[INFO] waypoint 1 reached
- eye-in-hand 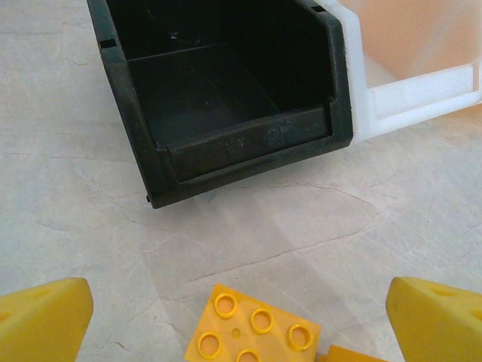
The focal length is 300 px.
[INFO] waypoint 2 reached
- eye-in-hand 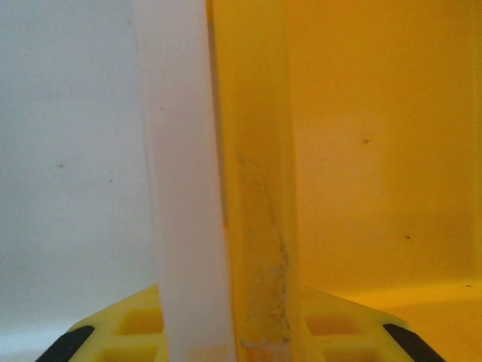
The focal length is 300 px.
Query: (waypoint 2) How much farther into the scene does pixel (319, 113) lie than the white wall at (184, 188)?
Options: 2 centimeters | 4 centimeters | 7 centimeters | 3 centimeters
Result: 7 centimeters
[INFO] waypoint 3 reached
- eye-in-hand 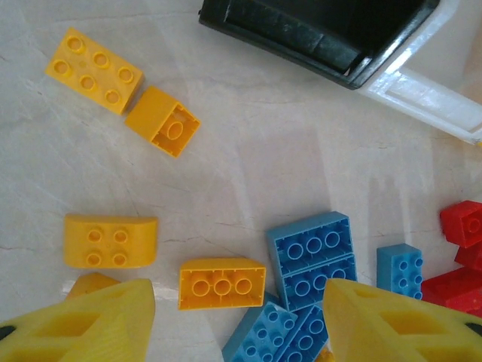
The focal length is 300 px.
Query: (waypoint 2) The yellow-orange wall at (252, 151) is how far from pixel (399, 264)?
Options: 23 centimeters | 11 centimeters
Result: 11 centimeters
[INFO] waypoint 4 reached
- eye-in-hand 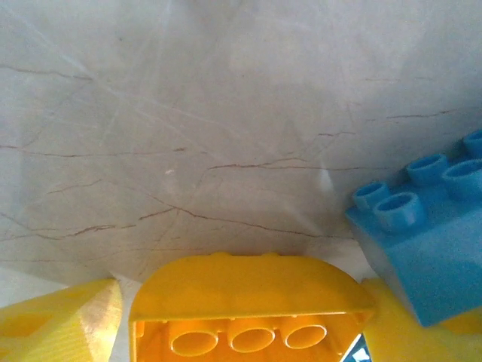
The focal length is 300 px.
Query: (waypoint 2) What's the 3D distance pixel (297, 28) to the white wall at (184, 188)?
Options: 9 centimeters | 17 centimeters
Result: 9 centimeters
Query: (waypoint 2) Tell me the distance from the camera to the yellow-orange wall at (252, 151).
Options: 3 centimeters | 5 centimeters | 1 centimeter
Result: 5 centimeters
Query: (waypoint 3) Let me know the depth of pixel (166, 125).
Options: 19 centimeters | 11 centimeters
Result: 19 centimeters
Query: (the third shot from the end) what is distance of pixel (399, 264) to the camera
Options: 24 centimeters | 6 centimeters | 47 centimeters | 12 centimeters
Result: 12 centimeters
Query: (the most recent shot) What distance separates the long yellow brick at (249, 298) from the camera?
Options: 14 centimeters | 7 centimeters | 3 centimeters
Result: 7 centimeters
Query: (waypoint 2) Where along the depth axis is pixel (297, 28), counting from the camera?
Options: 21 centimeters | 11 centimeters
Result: 11 centimeters
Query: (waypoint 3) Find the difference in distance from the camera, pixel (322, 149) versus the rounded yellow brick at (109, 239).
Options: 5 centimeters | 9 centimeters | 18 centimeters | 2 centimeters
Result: 5 centimeters
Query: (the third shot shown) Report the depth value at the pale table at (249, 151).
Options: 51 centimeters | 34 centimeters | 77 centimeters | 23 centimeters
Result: 23 centimeters
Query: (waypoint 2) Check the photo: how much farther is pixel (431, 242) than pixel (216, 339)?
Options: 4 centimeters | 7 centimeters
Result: 7 centimeters
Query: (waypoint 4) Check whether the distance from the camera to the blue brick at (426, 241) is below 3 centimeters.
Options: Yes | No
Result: No
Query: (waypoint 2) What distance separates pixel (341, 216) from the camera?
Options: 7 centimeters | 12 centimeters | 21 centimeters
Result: 12 centimeters
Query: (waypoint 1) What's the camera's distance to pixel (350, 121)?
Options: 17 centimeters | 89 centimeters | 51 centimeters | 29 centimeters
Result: 17 centimeters
